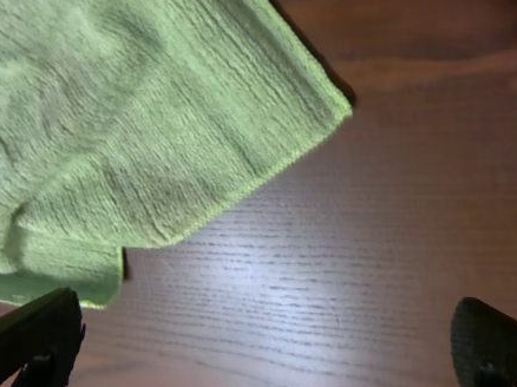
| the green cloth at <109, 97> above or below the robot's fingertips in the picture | above |
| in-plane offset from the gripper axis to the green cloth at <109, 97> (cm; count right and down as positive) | [-8.9, -2.6] |
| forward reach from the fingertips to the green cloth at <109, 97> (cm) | 14.6 |
